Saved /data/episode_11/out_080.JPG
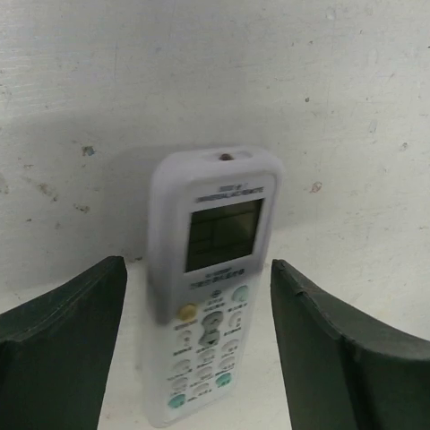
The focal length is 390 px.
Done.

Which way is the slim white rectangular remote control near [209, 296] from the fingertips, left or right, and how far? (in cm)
From here, 0.5 cm to the right.
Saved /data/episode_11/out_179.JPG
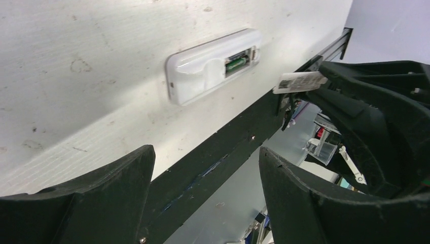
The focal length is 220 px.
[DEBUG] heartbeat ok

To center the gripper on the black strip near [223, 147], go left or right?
The answer is right.
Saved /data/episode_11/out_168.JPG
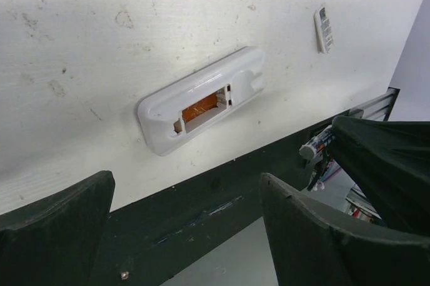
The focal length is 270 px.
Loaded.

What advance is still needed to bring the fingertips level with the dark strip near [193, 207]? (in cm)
About 5.4 cm, forward only.
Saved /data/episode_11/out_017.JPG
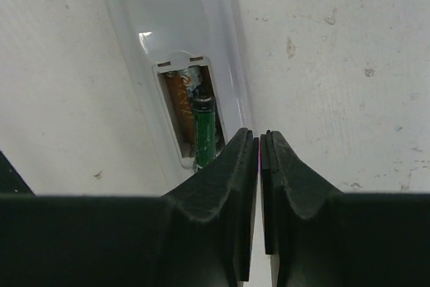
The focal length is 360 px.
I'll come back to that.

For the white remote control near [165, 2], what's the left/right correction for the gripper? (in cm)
Something like 3.5 cm to the left.
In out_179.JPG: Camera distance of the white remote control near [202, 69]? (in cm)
I'd say 20.2 cm.
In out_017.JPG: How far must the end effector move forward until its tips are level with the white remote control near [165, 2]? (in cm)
The white remote control near [165, 2] is 3.3 cm ahead.
